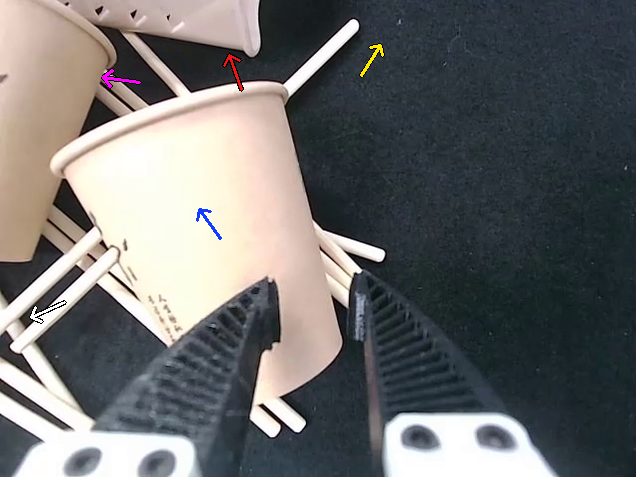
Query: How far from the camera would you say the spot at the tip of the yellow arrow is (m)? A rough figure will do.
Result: Approx. 0.21 m.
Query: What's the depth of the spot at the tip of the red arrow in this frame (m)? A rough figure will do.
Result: Approx. 0.21 m.
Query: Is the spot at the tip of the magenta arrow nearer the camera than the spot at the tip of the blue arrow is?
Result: No.
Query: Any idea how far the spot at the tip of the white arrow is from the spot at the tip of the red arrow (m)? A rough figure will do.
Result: Approx. 0.14 m.
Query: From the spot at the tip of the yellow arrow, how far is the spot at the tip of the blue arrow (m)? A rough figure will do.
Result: Approx. 0.13 m.
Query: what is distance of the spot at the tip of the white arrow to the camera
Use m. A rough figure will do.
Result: Approx. 0.19 m.
